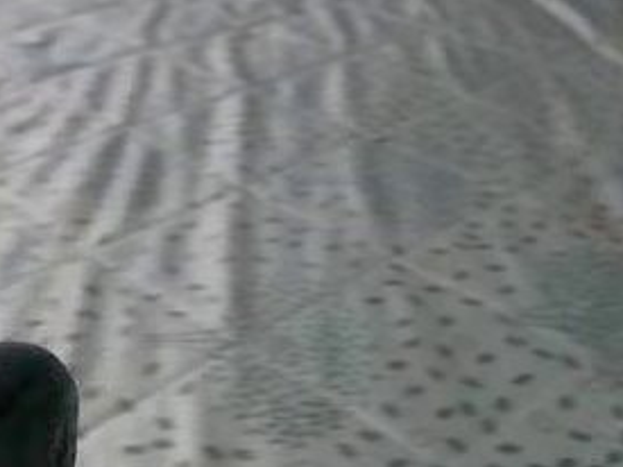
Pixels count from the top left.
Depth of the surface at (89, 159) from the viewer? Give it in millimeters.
511
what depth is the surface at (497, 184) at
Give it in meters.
0.502
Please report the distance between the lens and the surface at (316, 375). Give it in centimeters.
35.4
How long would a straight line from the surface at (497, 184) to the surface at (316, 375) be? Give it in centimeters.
19.5
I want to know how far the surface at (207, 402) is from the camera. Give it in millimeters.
339
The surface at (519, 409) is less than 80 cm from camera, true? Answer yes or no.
yes
